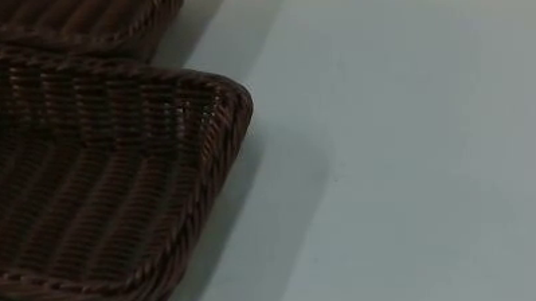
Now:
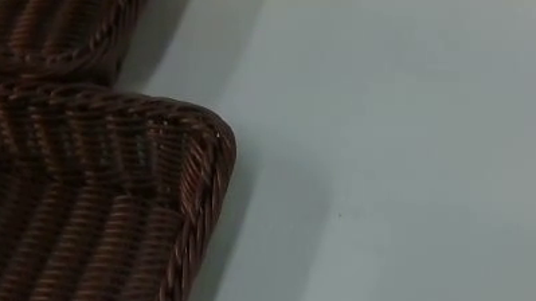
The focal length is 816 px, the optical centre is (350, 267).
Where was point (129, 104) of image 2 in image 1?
[162, 73]
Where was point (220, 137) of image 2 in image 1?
[240, 96]
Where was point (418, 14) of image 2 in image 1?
[403, 38]
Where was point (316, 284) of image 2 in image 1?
[317, 229]
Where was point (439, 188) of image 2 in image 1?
[424, 161]
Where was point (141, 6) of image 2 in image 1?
[172, 11]
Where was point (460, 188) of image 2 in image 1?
[441, 161]
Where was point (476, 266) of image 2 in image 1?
[456, 217]
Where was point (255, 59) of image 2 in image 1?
[264, 68]
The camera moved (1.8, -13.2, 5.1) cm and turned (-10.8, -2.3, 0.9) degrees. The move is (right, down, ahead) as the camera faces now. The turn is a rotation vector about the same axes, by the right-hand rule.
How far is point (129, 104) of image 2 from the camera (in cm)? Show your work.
In image 1: (162, 73)
Lens distortion: small
Corrected for the turn = (162, 73) rotated by (10.8, 2.3, -0.9) degrees = (181, -94)
Disparity in y = -94 − 104 = -198 px
Pixels from centre = -94 − 267 = -361 px
Depth = (focal length × move down − pixels from centre × move ahead) ÷ disparity = (816 × (-13.2) − (-361) × 5.1) ÷ (-198) = (-10771.2 − (-1841.1)) ÷ (-198) = -8930.1 ÷ (-198) = 45.1 cm
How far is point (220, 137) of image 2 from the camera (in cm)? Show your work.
In image 1: (240, 96)
Lens distortion: small
Corrected for the turn = (240, 96) rotated by (10.8, 2.3, -0.9) degrees = (264, -70)
Disparity in y = -70 − 137 = -207 px
Pixels from centre = -70 − 267 = -337 px
Depth = (focal length × move down − pixels from centre × move ahead) ÷ disparity = (816 × (-13.2) − (-337) × 5.1) ÷ (-207) = (-10771.2 − (-1718.7)) ÷ (-207) = -9052.5 ÷ (-207) = 43.7 cm
